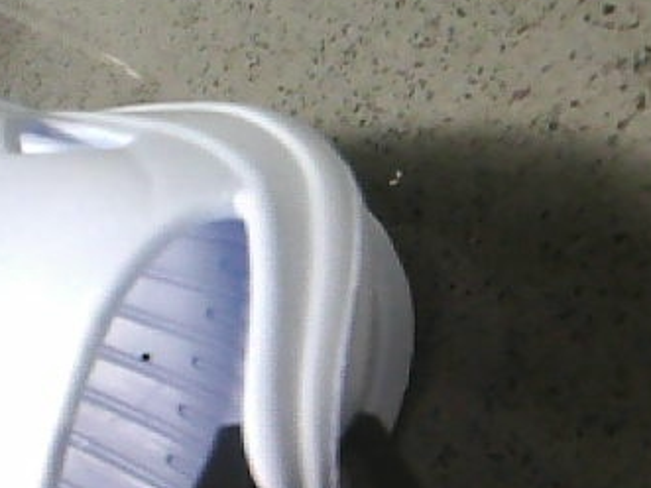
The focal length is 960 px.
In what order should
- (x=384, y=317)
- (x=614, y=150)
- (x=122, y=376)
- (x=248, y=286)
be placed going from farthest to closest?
(x=384, y=317), (x=614, y=150), (x=122, y=376), (x=248, y=286)

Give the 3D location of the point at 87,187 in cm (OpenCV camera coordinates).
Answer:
(-3.3, -0.8, 13.4)

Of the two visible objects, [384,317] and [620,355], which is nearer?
[620,355]

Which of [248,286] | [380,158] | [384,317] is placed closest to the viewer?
[248,286]

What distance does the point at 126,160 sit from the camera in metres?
0.135

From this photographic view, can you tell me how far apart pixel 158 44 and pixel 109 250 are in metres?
0.248

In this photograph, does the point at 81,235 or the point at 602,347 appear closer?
the point at 81,235

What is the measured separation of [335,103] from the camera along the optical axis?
264mm

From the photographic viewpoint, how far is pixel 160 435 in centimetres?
15.6

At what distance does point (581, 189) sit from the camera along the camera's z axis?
19.4 cm

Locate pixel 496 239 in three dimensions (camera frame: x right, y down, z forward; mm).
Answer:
(36, -1, 206)

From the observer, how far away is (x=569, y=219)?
194mm

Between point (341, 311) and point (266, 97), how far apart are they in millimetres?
191

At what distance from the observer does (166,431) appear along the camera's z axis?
15.5 cm

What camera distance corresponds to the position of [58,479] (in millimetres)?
122

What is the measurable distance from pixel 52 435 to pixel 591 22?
0.144 meters

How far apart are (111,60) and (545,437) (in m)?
0.266

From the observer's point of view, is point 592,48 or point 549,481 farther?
point 592,48

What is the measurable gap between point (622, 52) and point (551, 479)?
0.283ft

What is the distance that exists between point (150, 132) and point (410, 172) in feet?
0.348

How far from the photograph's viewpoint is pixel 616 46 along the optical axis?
199 mm

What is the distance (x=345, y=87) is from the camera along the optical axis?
26.3 centimetres

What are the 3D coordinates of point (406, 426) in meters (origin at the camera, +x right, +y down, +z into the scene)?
(0.017, 0.039, 0.209)
